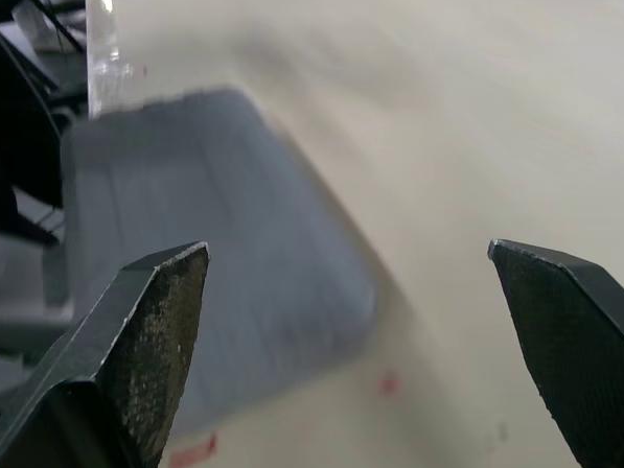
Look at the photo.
<question>Looking at this photo, is pixel (355, 170) or pixel (181, 364) farther from where the picture was taken?</question>
<answer>Pixel (355, 170).</answer>
<question>Give an estimate of the distance between pixel (355, 170) and pixel (152, 414).</question>
<answer>Roughly 21.3 cm.</answer>
<question>Given pixel (152, 414) and pixel (306, 226), return the one closer to the camera.</question>
<answer>Pixel (152, 414).</answer>
<question>Where along the depth axis is pixel (374, 262), counting from the camera?</question>
<answer>Roughly 21.1 cm.</answer>
<question>What's the depth to pixel (97, 7)?</question>
<answer>Roughly 49.9 cm.</answer>
